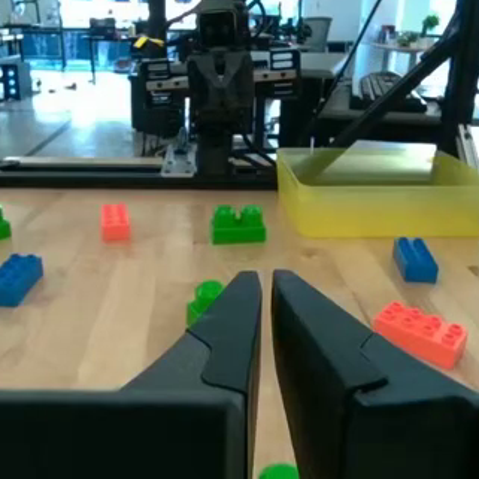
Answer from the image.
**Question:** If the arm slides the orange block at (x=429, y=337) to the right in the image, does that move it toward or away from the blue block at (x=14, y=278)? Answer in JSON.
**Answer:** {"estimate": "away from"}

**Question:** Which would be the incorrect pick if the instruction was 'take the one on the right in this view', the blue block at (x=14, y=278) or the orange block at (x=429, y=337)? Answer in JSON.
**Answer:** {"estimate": "the blue block"}

